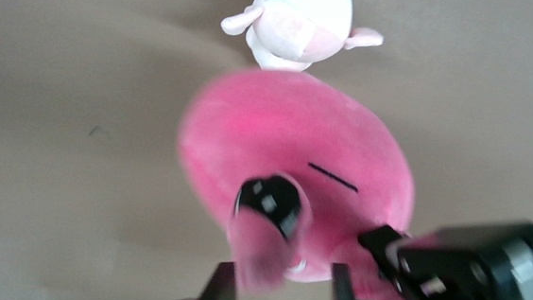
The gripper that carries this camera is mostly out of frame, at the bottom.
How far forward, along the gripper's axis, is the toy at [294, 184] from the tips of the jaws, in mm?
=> 52 mm
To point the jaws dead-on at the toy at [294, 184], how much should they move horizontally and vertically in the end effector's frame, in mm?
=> right 4 mm; up 43 mm
